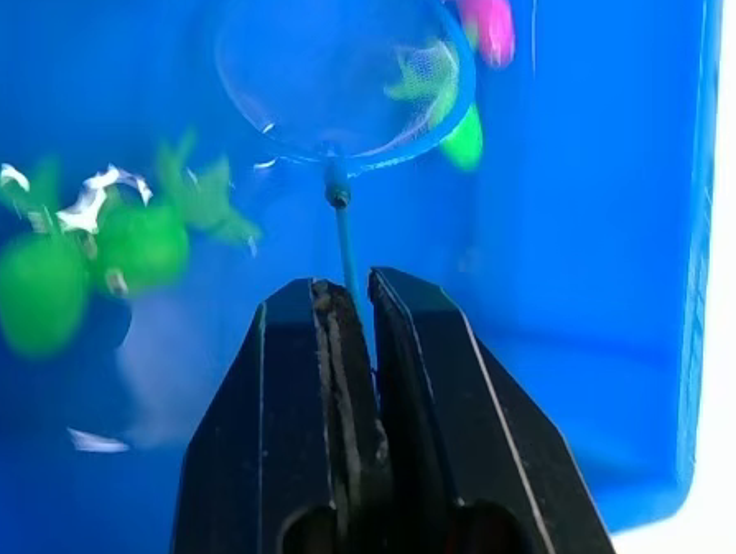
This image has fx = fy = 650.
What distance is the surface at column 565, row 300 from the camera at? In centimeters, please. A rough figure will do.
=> About 19 cm.
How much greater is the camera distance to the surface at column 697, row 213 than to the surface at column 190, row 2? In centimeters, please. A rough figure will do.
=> About 2 cm.
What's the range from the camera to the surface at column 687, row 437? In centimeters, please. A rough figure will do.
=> About 17 cm.
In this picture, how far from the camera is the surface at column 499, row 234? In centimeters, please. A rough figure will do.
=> About 20 cm.
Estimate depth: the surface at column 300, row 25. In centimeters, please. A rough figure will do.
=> About 16 cm.
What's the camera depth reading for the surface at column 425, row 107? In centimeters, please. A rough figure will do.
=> About 17 cm.
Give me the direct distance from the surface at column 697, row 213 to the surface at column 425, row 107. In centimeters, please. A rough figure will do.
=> About 7 cm.
